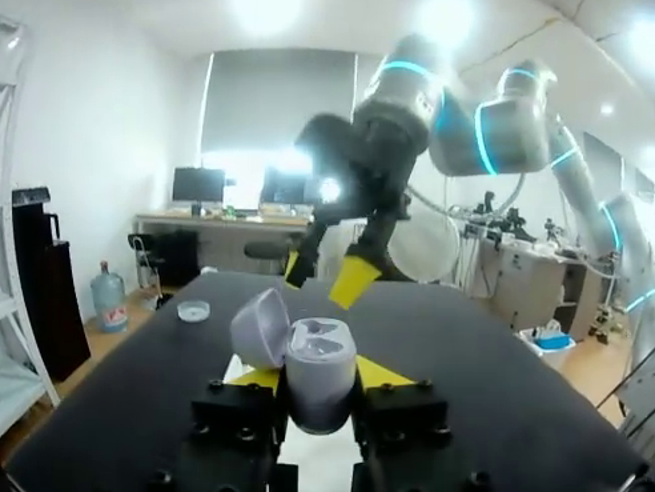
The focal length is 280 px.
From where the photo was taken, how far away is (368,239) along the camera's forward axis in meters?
0.218

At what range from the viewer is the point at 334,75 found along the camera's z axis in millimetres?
2488

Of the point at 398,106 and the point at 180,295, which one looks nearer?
the point at 398,106

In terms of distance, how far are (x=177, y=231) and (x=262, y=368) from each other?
2.396 meters

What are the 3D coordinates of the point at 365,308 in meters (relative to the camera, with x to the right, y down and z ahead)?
(0.076, 0.125, 0.549)

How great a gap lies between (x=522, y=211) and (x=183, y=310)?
322.3cm

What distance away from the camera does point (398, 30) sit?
193.4 centimetres

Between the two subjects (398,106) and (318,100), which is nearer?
(398,106)

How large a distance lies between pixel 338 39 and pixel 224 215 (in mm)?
2026

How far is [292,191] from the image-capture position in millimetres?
2178

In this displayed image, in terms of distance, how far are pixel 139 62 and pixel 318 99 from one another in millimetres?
1779

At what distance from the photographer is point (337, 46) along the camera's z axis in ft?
7.714

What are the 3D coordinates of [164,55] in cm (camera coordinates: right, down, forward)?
(-155.9, -187.1, 190.9)

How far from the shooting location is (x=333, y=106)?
253.9cm

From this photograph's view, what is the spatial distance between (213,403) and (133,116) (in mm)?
2585

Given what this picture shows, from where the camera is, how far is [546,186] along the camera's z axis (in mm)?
2384

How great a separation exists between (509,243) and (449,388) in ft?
6.261

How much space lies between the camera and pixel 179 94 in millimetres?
2343

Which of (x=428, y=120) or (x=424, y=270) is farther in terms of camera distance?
(x=424, y=270)

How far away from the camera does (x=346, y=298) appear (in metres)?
0.215

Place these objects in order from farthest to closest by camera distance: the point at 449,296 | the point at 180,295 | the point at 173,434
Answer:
the point at 449,296
the point at 180,295
the point at 173,434

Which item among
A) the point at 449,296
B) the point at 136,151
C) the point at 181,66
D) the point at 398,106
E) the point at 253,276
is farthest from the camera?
the point at 181,66

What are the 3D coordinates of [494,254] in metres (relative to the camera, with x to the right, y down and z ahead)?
(1.293, 0.054, 1.894)
